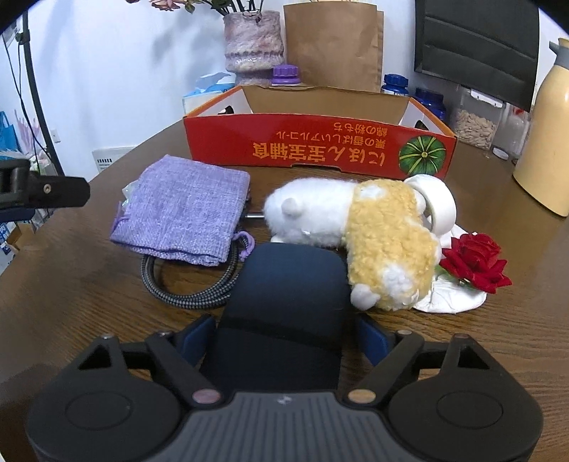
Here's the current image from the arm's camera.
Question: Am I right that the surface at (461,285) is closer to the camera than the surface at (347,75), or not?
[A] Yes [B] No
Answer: A

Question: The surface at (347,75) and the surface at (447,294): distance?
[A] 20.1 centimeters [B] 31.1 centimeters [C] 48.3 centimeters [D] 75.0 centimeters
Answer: C

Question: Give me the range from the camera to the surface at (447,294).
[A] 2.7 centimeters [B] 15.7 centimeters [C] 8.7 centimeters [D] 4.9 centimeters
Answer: B

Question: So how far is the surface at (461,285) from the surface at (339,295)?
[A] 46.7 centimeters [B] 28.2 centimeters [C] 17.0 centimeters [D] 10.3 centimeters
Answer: D

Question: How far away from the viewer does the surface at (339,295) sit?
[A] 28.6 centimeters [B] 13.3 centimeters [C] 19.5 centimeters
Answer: B

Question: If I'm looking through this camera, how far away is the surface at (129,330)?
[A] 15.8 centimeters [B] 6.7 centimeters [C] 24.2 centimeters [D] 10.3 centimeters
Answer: A

